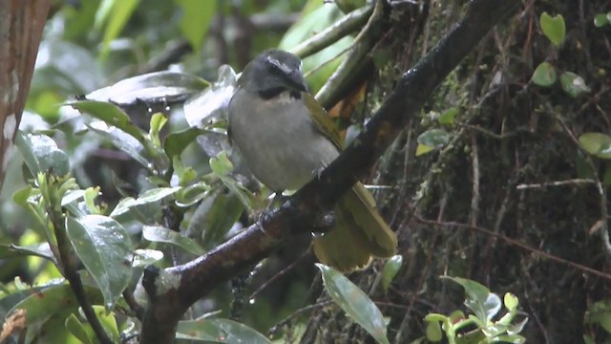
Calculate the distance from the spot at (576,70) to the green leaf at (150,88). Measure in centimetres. The distance is about 31.6 cm.
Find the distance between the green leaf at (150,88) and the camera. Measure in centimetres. I'd estimate 119.6 cm.
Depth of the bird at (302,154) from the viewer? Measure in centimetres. Maybe 119.3 cm.
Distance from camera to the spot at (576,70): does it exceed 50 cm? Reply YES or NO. YES
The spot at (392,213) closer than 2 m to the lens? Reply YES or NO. YES
